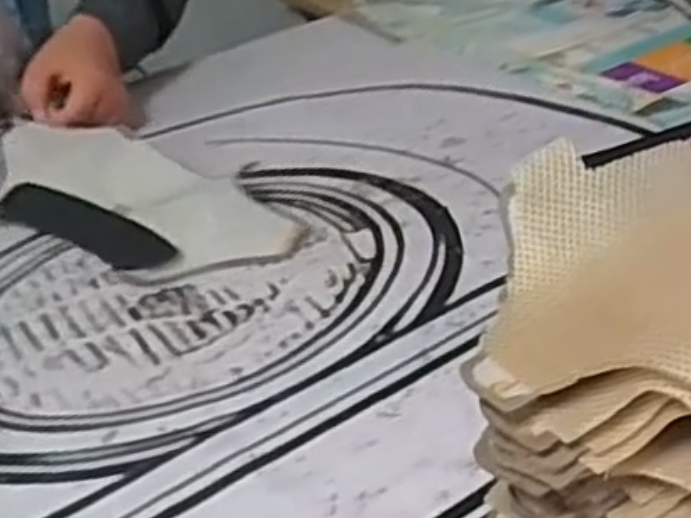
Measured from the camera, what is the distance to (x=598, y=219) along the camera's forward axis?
0.440 metres

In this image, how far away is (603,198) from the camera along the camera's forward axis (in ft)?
1.453

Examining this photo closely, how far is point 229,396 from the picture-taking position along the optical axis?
62.9cm

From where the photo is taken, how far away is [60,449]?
2.061 feet

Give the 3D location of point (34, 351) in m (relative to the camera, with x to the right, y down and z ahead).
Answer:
(-0.202, 0.065, 0.744)

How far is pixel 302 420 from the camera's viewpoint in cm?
58.9

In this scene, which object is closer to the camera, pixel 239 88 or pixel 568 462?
pixel 568 462

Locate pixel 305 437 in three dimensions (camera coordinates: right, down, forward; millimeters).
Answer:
(-20, 101, 576)

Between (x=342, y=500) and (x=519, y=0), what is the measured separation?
0.878 m

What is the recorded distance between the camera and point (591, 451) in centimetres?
39.2

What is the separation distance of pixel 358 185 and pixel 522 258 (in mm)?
428

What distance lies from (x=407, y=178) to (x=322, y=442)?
0.339 metres

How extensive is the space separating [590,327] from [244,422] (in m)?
0.254

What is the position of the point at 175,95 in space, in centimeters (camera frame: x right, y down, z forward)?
(-17.9, -18.0, 120.5)

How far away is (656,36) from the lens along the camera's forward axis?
3.347ft

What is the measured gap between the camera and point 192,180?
36.52 inches

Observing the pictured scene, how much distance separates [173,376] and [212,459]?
0.100 metres

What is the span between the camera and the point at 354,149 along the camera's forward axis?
0.924 meters

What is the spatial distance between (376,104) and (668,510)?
700 millimetres
